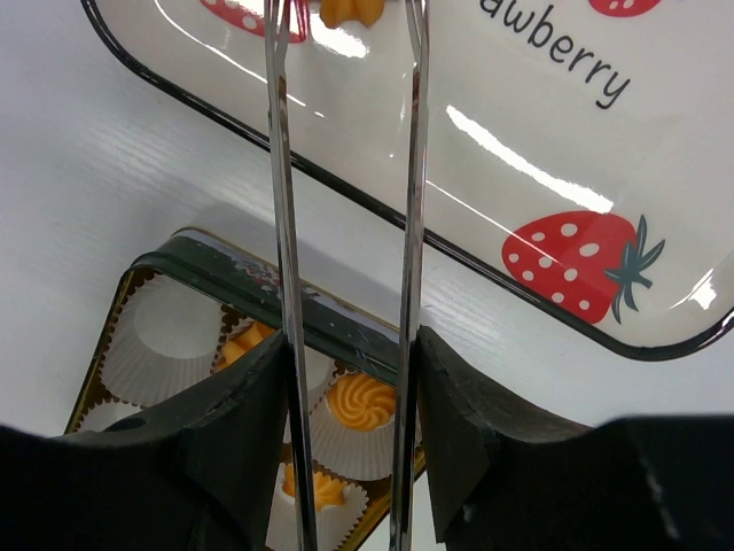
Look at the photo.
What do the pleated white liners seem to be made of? They seem to be made of thin paper.
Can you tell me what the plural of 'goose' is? It's 'geese'.
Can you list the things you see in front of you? I see a strawberry-patterned tray or plate, a tin holding white paper cups and swirled golden treats, another golden piece on the tray, and my gripper's fingers.
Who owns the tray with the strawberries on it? I can't tell who owns it from what I see.
What's the distance from my viewpoint to the surface at (436, 148)? Give it in inches. Leave out the unit. 8.5
